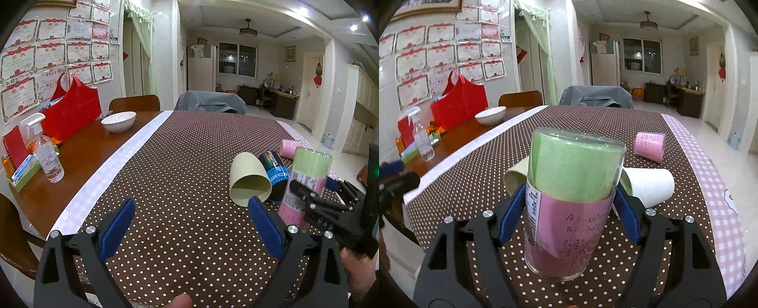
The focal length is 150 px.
* **estimated 3D distance, the pink cup at pixel (650, 147) to the white cup at pixel (649, 185):** 13.8 centimeters.
* **the dotted tablecloth at pixel (606, 269) observed depth:** 11.9 centimeters.
* **far object the white cup at pixel (649, 185) vs the pink cup at pixel (650, 147):** The pink cup.
